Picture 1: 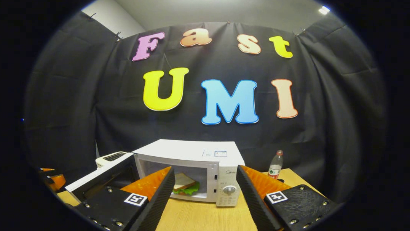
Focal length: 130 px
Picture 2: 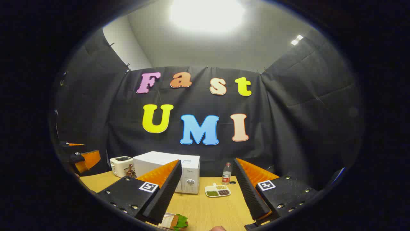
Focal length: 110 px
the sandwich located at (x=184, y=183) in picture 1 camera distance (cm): 42.8
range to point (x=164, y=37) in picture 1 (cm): 81.2
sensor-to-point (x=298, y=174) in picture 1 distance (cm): 58.8
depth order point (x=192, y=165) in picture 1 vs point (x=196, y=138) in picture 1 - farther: point (x=196, y=138) in picture 1
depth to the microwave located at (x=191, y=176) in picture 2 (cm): 47.1
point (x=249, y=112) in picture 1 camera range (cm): 70.7
